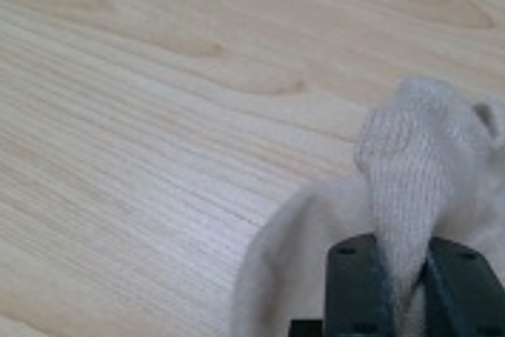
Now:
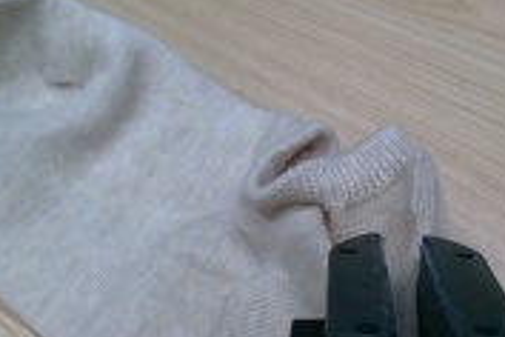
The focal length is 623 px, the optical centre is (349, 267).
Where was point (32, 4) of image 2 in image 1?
out of view
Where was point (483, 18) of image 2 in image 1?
[120, 16]
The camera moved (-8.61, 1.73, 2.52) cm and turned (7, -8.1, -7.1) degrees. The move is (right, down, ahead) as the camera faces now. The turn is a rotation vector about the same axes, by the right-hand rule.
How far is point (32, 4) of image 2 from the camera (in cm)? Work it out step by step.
In image 1: out of view, so can't triangulate
Estimated depth ≈ 16.2 cm
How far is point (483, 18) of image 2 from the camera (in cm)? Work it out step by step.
In image 1: (120, 16)
Lens distortion: small
Corrected for the turn = (120, 16) rotated by (-7, 8.1, 7.1) degrees = (248, 89)
Disparity in x = 248 − 483 = -235 px
Pixels from centre = 248 − 349 = -101 px
Depth = (focal length × move right − pixels from centre × move ahead) / disparity = (623 × (-8.61) − (-101) × 2.52) / (-235) = (-5364.03 − (-254.52)) / (-235) = -5109.51 / (-235) = 21.7 cm
